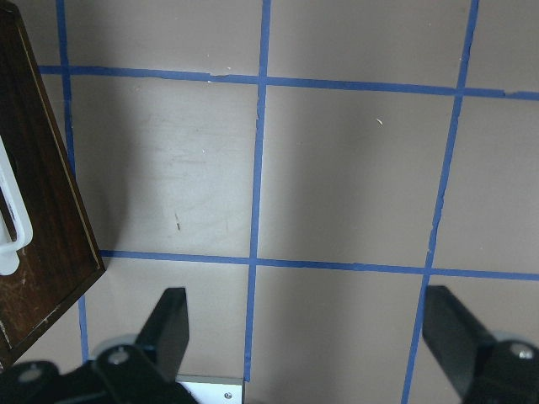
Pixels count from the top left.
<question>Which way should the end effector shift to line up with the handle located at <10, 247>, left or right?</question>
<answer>Left</answer>
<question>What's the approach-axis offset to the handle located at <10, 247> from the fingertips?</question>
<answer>About 7.1 inches</answer>
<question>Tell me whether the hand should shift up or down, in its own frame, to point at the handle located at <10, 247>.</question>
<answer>Down</answer>
